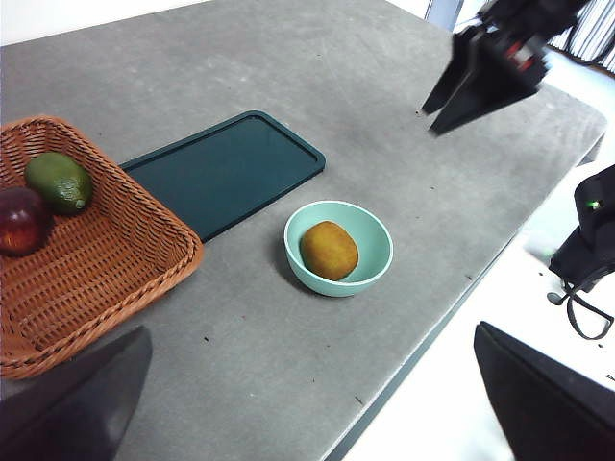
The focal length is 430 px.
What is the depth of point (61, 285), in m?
0.432
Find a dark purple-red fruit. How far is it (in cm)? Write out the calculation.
Pixel: (21, 219)
Edge pixels: (26, 188), (26, 254)
Span in the image = 254 − 188 = 66 px
Real span ≈ 6.5 cm
Distance = focal length × real span / span in the image = 430 × 6.5 / 66 = 42.3 cm
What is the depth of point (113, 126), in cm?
61.9
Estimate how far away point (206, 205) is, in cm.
54.2
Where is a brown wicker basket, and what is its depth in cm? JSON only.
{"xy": [95, 268], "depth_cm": 45.1}
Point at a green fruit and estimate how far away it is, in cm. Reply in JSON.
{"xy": [60, 181], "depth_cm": 45.5}
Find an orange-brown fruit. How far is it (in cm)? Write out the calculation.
Pixel: (329, 250)
Edge pixels: (307, 230), (350, 273)
Span in the image = √((350 − 307)² + (273 − 230)²) = 61 px
Real span ≈ 6.8 cm
Distance = focal length × real span / span in the image = 430 × 6.8 / 61 = 47.9 cm
